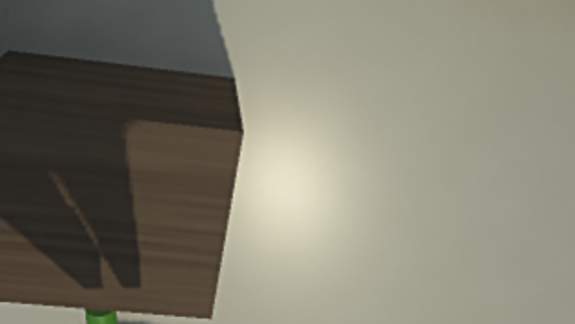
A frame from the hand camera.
Weighing the surface at [337, 192] against the block at [97, 184] for camera distance, the nearer is the block at [97, 184].
The image puts the surface at [430, 237] at a depth of eighteen centimetres.
In this photo, of the surface at [173, 281] and the surface at [388, 297], the one closer to the camera is the surface at [173, 281].
Along the camera's viewing axis, the surface at [181, 4] is thirteen centimetres out.
A string stretched from the surface at [337, 192] to the block at [97, 184] would measure seven centimetres.
Seen from the camera, the surface at [108, 91] lies at a depth of twelve centimetres.
The segment joining the surface at [181, 4] and the surface at [173, 281] has a length of seven centimetres.
